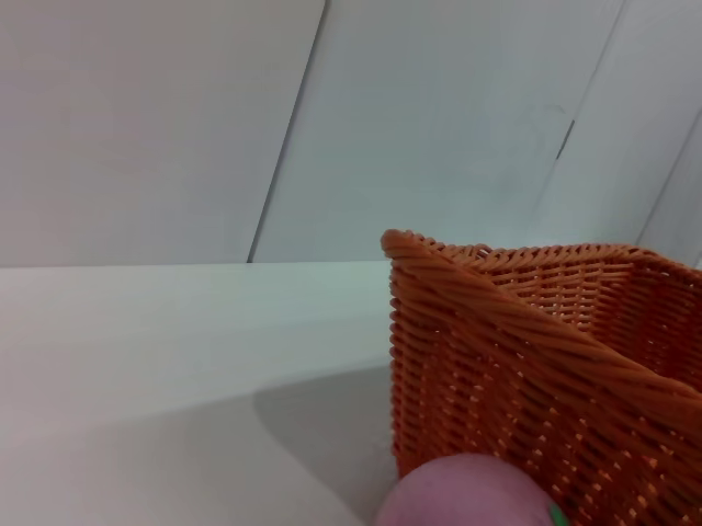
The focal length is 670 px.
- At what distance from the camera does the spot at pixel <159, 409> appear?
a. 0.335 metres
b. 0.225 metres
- a
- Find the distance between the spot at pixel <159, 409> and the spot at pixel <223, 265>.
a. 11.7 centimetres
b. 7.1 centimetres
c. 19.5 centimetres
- c
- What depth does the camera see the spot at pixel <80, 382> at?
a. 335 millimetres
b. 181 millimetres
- a
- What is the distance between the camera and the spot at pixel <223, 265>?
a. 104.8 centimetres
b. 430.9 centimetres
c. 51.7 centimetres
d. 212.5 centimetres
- c
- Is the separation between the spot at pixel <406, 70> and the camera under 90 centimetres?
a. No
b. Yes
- b
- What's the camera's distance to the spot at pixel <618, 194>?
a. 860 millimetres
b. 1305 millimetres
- a
